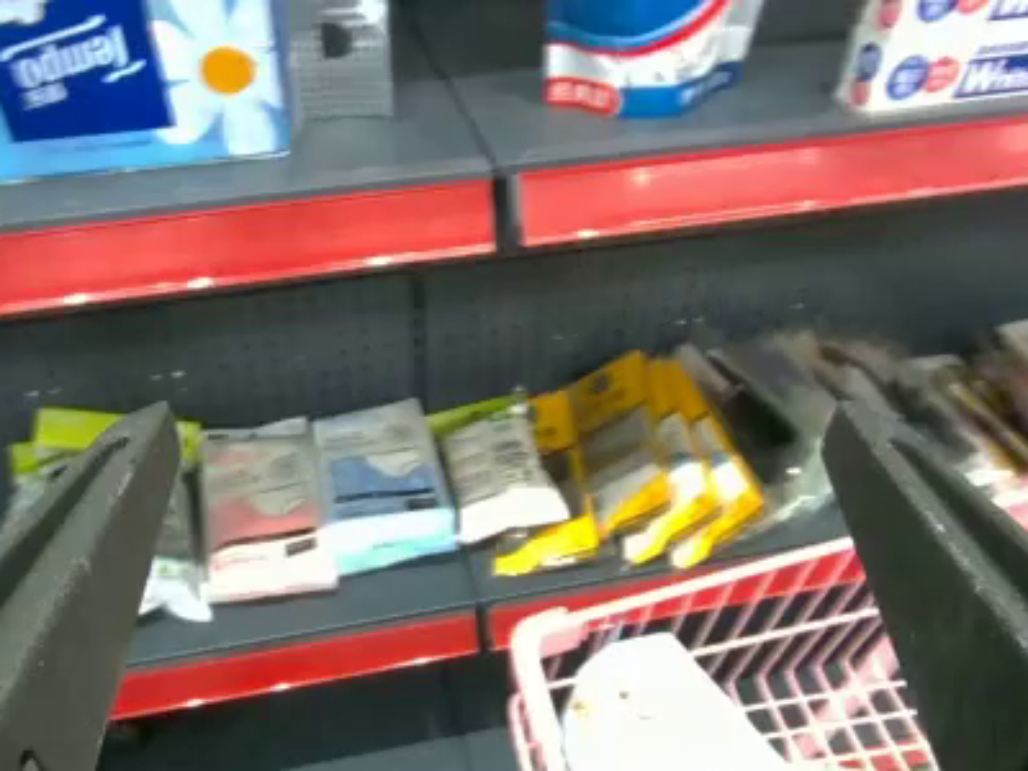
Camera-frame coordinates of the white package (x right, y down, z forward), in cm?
(7.7, 3.4, 76.7)
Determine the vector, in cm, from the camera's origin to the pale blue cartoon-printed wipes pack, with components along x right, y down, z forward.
(-20.1, -19.5, 43.6)
